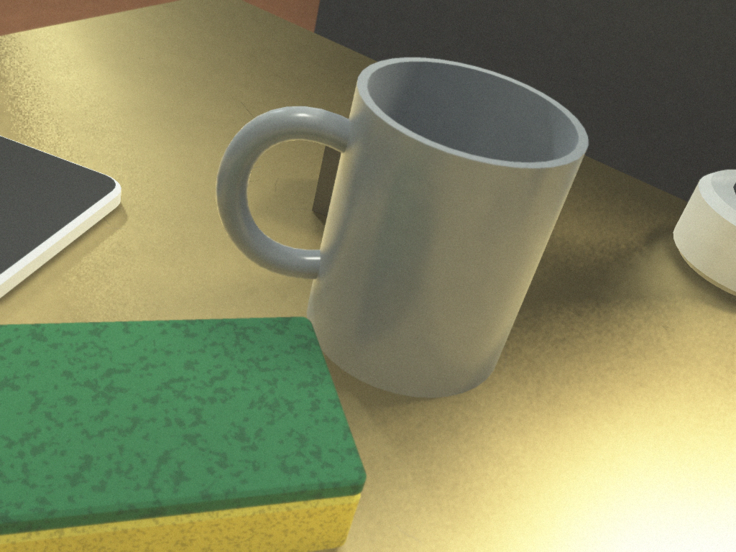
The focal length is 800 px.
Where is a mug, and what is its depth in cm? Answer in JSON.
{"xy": [418, 218], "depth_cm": 22.3}
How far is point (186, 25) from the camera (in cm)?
47.4
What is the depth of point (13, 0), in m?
2.391
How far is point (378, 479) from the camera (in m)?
0.229
